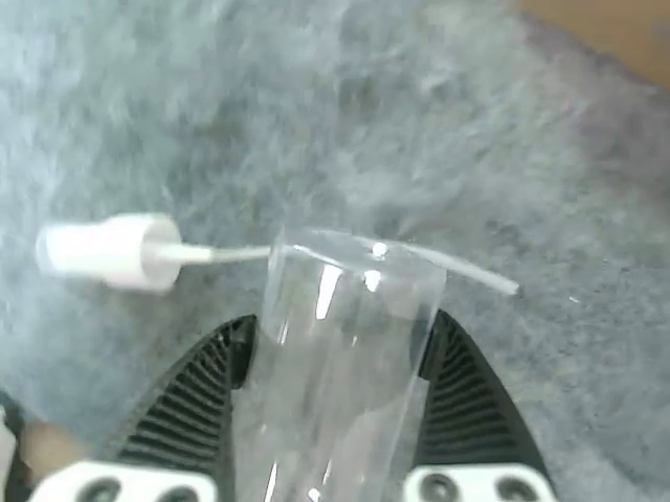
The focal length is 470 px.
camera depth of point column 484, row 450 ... 3.4 inches.
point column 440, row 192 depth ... 5.9 inches.
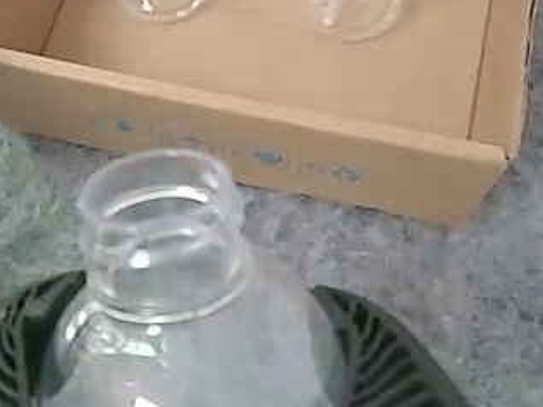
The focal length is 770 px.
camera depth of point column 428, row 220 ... 10.0 inches.
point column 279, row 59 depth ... 11.0 inches.
